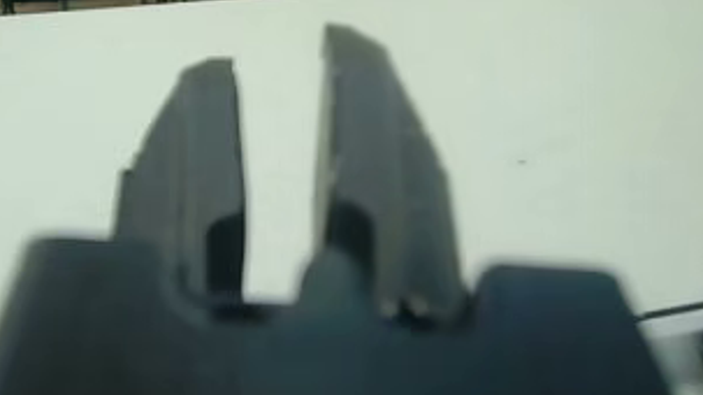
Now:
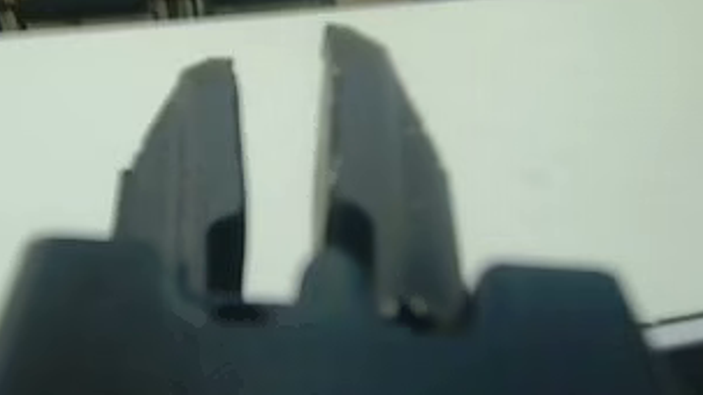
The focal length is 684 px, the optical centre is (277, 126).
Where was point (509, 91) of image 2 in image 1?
[502, 78]
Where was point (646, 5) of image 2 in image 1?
out of view
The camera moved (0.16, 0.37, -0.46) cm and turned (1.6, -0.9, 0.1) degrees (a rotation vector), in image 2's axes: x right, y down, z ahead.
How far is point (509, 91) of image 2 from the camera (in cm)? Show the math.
In image 1: (502, 78)
Lens distortion: small
Corrected for the turn = (502, 78) rotated by (-1.6, 0.9, -0.1) degrees = (514, 97)
Disparity in y = 97 − 91 = 6 px, too small to triangulate
Depth ≈ 49.0 cm
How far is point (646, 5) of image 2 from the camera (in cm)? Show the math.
In image 1: out of view, so can't triangulate
Depth ≈ 69.1 cm
